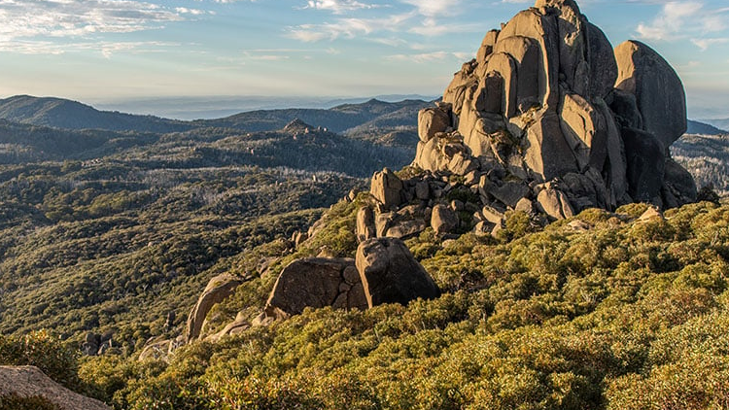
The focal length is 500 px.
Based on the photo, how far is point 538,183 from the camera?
2300 inches

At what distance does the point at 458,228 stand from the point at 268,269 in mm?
22242

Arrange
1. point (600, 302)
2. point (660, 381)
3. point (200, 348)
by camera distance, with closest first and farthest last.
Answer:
1. point (660, 381)
2. point (600, 302)
3. point (200, 348)

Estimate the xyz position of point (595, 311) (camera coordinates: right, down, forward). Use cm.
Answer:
(1310, 606, 2807)

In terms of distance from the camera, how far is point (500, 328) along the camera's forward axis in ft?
94.6

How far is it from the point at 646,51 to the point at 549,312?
6531cm

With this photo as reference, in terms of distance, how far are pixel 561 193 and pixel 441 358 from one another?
119 feet

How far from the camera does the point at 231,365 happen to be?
3050 cm

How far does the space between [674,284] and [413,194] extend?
34514mm

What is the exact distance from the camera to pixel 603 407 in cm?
1723

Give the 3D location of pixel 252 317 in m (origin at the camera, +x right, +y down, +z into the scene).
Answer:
(-10.14, 10.19, 44.58)

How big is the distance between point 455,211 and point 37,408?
49.6m

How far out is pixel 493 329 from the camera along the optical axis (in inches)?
1128

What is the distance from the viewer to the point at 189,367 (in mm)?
31746

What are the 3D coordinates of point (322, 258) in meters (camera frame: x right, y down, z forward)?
(-3.59, 4.63, 42.12)

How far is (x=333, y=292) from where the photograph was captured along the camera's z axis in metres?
40.4

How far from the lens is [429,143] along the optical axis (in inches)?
2808

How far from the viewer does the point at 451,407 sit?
18.7 m

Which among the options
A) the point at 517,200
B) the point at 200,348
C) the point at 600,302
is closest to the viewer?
the point at 600,302

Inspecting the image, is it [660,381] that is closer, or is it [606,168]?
[660,381]

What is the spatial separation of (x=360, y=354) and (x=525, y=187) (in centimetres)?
3645

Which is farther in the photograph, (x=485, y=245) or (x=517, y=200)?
(x=517, y=200)

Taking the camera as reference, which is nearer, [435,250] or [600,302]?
[600,302]
